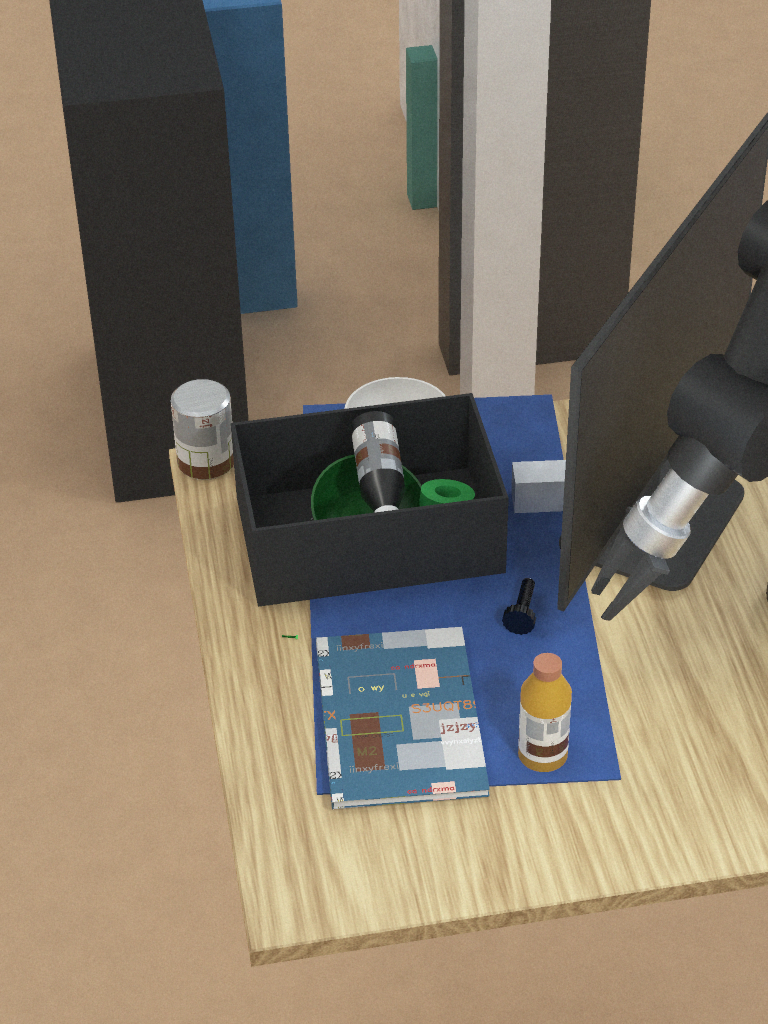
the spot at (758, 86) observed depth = 5.13 m
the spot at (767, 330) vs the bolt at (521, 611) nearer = the spot at (767, 330)
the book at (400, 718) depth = 2.30 m
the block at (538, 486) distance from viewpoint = 2.54 m
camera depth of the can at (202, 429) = 2.57 m
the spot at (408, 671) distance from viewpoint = 2.35 m
